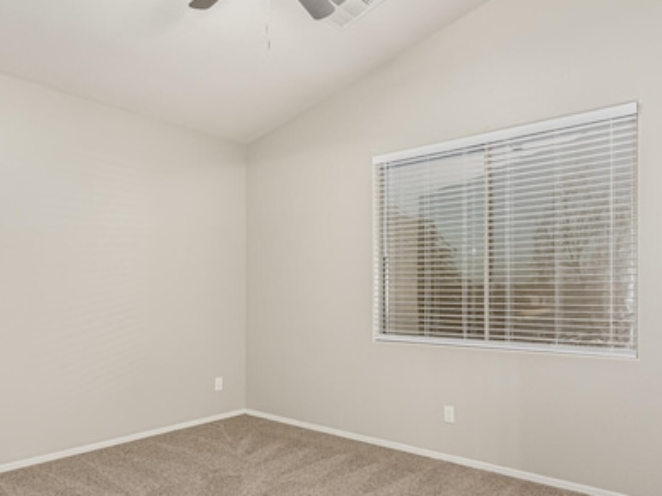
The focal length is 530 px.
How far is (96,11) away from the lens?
9.95 ft

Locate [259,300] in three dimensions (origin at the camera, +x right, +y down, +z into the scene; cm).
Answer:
(-68, 50, 492)

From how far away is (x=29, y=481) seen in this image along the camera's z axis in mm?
3084

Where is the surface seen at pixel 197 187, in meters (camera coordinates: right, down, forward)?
(-1.20, -0.53, 4.70)

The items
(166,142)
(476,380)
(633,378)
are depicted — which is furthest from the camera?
(166,142)

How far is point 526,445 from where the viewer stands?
333 centimetres

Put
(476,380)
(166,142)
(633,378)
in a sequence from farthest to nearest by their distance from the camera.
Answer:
(166,142) → (476,380) → (633,378)

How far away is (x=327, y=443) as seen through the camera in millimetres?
3984

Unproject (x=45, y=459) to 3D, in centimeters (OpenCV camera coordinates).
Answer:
(-199, 147, 347)

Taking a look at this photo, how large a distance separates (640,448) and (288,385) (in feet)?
8.85

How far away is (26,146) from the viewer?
3548 mm

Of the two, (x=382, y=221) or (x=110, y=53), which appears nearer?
(x=110, y=53)

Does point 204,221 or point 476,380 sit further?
point 204,221

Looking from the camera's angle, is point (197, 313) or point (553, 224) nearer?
point (553, 224)

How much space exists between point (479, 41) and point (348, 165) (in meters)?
1.28

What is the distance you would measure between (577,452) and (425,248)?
1.66 metres

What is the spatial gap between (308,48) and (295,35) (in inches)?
8.0

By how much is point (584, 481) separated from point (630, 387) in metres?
0.63

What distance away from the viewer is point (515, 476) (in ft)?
10.9

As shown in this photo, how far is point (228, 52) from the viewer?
365 cm

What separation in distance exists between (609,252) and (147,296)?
10.8 ft

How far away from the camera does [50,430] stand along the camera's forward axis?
3.53 meters

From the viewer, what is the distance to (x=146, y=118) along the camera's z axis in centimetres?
433
